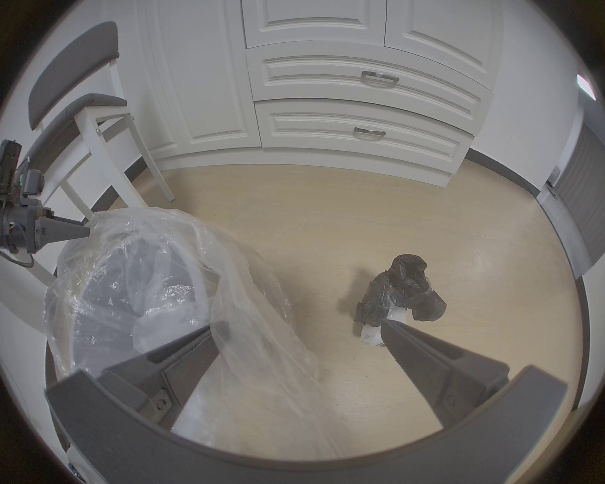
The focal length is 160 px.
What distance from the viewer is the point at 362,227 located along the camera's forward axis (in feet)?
1.455

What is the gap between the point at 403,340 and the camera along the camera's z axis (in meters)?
0.069

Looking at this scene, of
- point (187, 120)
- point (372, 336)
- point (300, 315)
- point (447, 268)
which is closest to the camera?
point (372, 336)

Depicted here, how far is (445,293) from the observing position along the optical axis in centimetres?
31.5

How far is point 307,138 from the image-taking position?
53.4 cm

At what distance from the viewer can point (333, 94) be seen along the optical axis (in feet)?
1.268

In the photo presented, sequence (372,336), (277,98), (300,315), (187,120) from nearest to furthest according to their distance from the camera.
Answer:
(372,336), (300,315), (277,98), (187,120)

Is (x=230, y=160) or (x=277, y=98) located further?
(x=230, y=160)

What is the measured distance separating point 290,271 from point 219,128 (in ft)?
2.051

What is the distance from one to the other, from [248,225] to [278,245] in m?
0.118

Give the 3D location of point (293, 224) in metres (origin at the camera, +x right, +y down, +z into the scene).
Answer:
(-0.024, -0.052, 0.457)

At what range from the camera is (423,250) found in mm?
390

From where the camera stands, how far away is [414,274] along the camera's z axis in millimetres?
191

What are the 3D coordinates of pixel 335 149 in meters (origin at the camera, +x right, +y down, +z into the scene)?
(0.123, -0.343, 0.553)

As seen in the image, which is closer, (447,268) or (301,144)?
(447,268)

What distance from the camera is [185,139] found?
1.876ft

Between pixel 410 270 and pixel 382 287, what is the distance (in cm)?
5.2

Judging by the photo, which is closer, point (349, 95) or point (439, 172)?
point (349, 95)

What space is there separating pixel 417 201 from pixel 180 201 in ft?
2.957

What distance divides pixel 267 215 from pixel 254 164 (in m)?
0.346

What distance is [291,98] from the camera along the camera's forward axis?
1.376 feet

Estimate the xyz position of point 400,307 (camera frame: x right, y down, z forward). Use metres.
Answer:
(0.160, 0.105, 0.231)

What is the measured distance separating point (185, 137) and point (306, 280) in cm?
80.7
